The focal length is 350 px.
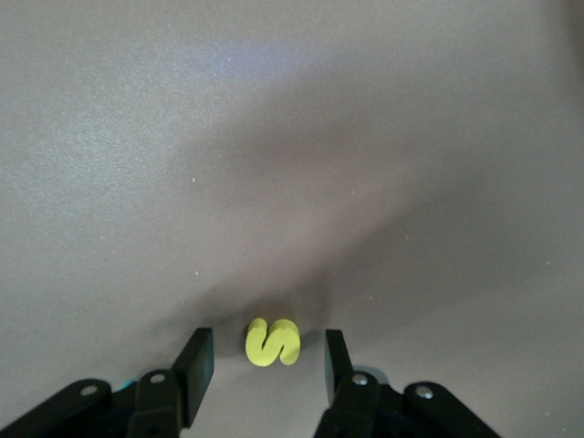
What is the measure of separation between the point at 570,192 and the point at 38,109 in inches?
8.83

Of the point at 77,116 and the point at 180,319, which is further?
the point at 180,319

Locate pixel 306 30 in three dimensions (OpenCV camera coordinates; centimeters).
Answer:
(0.5, -7.3, 13.4)

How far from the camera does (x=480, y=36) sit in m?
0.138

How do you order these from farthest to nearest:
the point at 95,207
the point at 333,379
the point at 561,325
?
the point at 561,325
the point at 95,207
the point at 333,379

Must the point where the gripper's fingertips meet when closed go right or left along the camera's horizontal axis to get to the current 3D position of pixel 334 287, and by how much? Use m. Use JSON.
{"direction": "right", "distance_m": 0.029}

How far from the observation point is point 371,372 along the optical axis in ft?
0.560

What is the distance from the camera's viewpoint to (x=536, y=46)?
0.140 metres

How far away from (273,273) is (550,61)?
143 millimetres

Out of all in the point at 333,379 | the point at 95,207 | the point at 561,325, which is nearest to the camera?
the point at 333,379

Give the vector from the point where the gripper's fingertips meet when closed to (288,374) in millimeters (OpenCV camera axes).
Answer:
(8, 14, 5)

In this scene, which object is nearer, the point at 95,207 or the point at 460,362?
the point at 95,207

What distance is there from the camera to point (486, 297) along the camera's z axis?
0.164m

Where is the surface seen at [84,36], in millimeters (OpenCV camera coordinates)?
(-79, -69, 131)

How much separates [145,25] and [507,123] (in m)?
0.149

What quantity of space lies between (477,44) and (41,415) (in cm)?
19.1

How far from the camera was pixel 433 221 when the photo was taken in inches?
6.07

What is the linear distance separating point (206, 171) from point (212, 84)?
0.111 ft

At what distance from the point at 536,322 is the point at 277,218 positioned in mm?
135

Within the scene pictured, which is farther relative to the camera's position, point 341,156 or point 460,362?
point 460,362

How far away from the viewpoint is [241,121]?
0.141 m

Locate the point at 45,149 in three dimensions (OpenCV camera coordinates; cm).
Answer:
(-9.9, -2.8, 13.9)

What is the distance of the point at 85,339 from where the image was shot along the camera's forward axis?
0.159m

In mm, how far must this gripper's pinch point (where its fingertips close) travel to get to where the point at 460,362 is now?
93

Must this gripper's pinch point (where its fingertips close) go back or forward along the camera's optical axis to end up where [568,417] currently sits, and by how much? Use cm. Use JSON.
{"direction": "forward", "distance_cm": 1.9}

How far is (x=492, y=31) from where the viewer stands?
5.41 inches

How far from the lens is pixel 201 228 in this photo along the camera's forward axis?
150 millimetres
